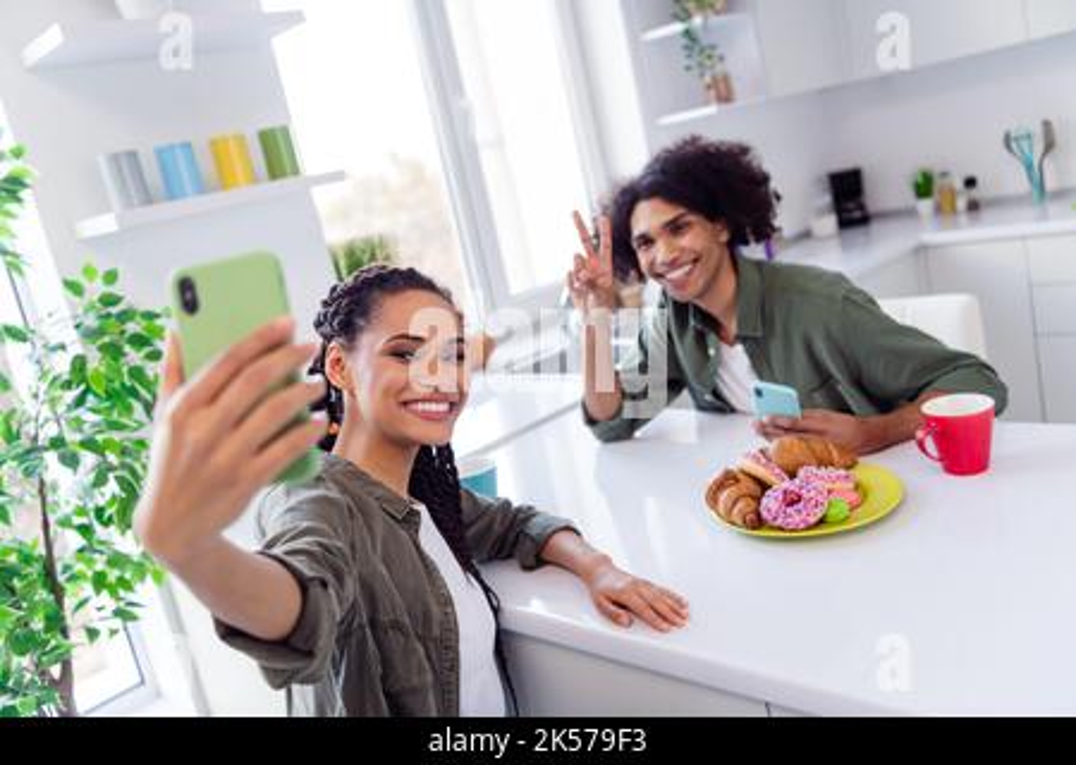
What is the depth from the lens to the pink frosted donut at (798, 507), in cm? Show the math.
Edge pixels: (759, 503), (828, 503)
True span parallel to the image plane ≈ 8.9 cm
Span in the image = 828 - 759 = 69 px
Focal length ≈ 890 px
Distance = focal length * true span / span in the image = 890 * 8.9 / 69 = 114.8 cm
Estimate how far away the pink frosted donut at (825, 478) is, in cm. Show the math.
Edge pixels: (796, 473), (856, 482)
True span parallel to the image plane ≈ 8.0 cm
Span in the image = sqrt((856 - 796)^2 + (482 - 473)^2) = 61 px
Distance = focal length * true span / span in the image = 890 * 8.0 / 61 = 116.7 cm
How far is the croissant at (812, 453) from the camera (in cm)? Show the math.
Edge pixels: (774, 464), (856, 455)
True span parallel to the image plane ≈ 11.5 cm
Span in the image = sqrt((856 - 774)^2 + (464 - 455)^2) = 82 px
Distance = focal length * true span / span in the image = 890 * 11.5 / 82 = 124.8 cm
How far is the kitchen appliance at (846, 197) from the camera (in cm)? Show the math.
Edge pixels: (843, 168), (853, 227)
True span parallel to the image plane ≈ 24.3 cm
Span in the image = sqrt((853 - 843)^2 + (227 - 168)^2) = 60 px
Distance = focal length * true span / span in the image = 890 * 24.3 / 60 = 360.4 cm
